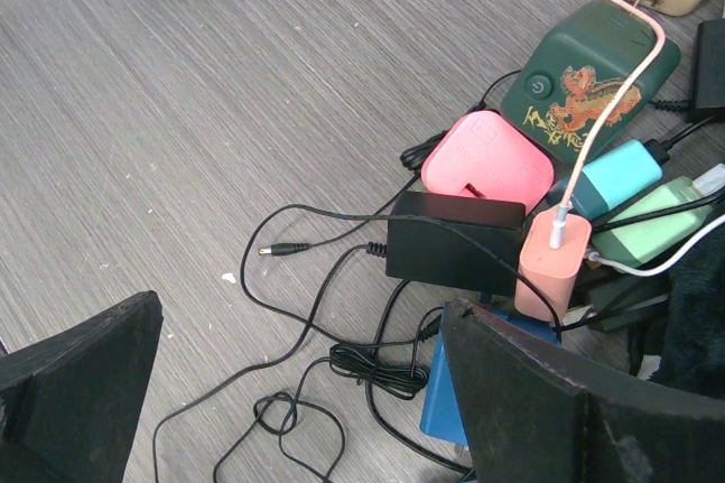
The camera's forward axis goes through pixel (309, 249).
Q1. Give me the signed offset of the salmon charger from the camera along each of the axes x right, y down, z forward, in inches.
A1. [4.7, 0.3, 9.2]

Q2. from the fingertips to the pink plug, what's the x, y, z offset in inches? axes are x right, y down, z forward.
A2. [4.1, -2.7, 5.0]

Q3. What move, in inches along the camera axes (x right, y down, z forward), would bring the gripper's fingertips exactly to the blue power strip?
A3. [2.7, 2.2, 3.7]

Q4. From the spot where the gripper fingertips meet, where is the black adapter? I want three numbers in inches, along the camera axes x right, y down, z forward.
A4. [3.2, -0.9, 4.4]

